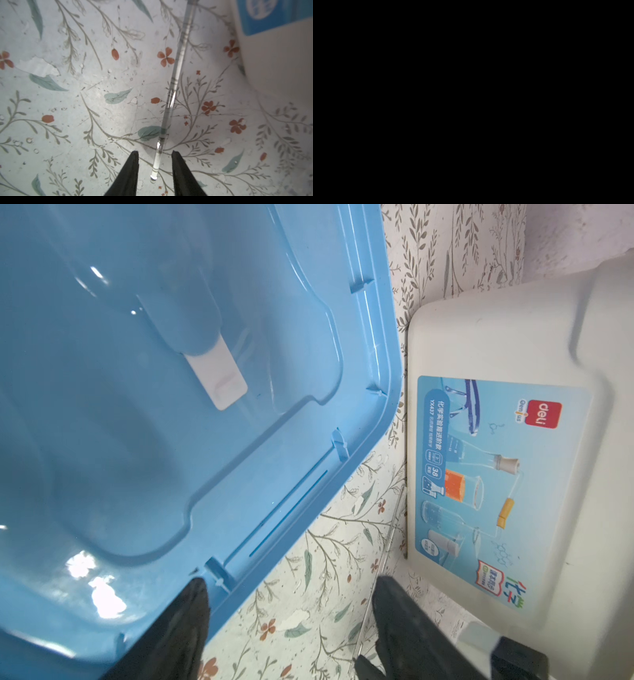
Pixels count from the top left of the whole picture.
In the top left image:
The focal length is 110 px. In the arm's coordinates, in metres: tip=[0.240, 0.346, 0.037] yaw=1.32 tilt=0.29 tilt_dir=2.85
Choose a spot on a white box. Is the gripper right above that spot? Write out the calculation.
White box: pixel (279, 59)
Where the gripper would land: (153, 146)
Offset right in the image ≈ 0.066 m
Offset up in the image ≈ 0.074 m
Image right, in the arm's axes = (cos(yaw), sin(yaw)) = (cos(1.32), sin(1.32)) = (0.248, 0.969)
Image up, in the arm's axes = (-sin(yaw), cos(yaw)) = (-0.969, 0.248)
Move = offset right × image right + offset up × image up = 0.066 × (0.248, 0.969) + 0.074 × (-0.969, 0.248) = (-0.055, 0.082) m
Target = tip + move = (0.240, 0.346) + (-0.055, 0.082) = (0.185, 0.428) m
Length of the move = √((-0.055)² + 0.082²) = 0.099 m
Lined up (within 0.02 m)? 0.099 ≥ 0.02, so no
